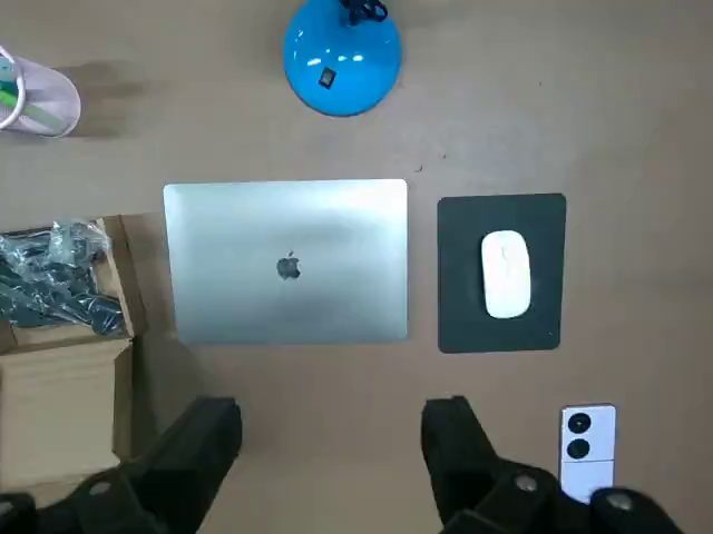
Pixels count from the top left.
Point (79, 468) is 3.6 in above the table.
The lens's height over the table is 21.7 in.
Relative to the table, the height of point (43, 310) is 1.2 in.
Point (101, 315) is 1.2 in above the table.
